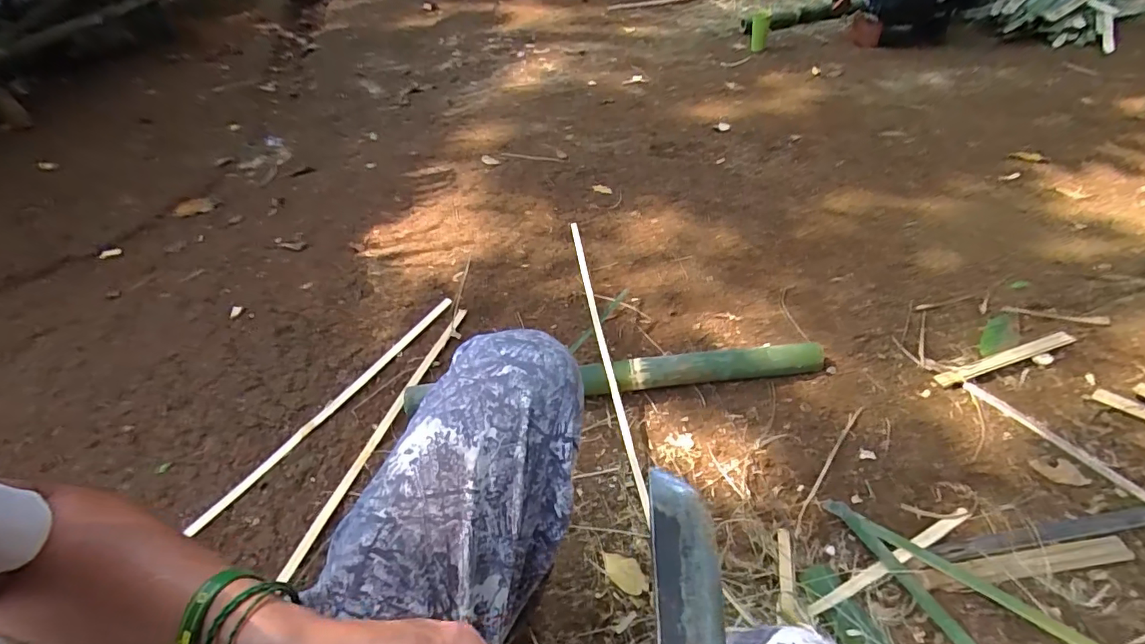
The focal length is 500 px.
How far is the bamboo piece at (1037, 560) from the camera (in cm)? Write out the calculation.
Edge pixels: (921, 582), (1127, 547)
Real size: about 27.1 cm
Apparent size = sqrt((1127 - 921)^2 + (582 - 547)^2) = 209 px
Distance from the camera = focal length * real size / apparent size = 500 * 27.1 / 209 = 64.8 cm
